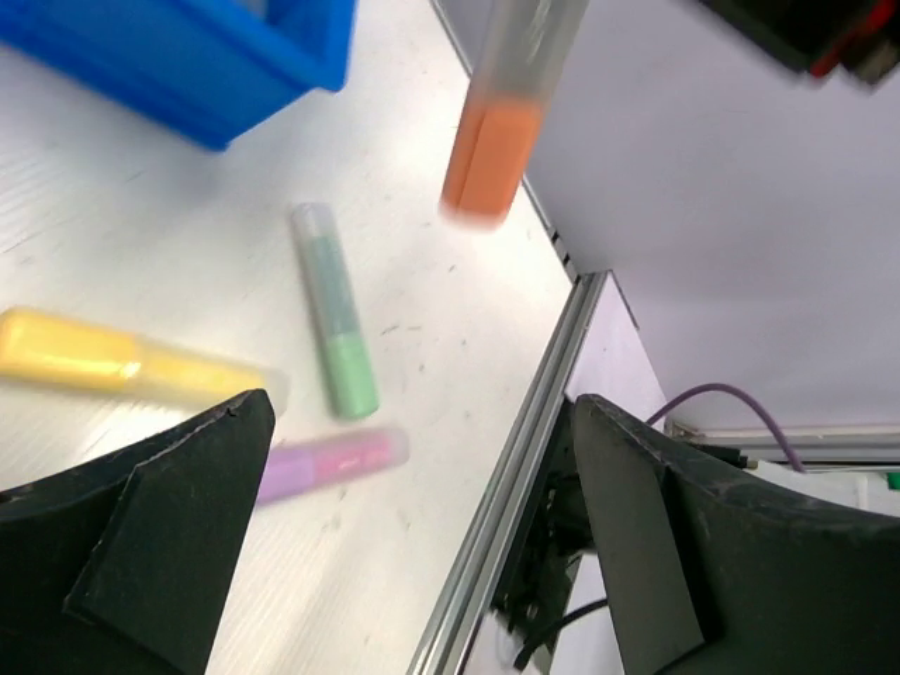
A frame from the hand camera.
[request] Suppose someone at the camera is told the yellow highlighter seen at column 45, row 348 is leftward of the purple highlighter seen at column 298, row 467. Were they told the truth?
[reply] yes
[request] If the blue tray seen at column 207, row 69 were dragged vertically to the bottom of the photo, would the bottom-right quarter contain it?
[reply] no
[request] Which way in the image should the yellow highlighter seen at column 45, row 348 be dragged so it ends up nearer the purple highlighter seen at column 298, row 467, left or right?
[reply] right
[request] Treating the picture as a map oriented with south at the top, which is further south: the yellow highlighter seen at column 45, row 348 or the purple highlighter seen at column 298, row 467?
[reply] the yellow highlighter
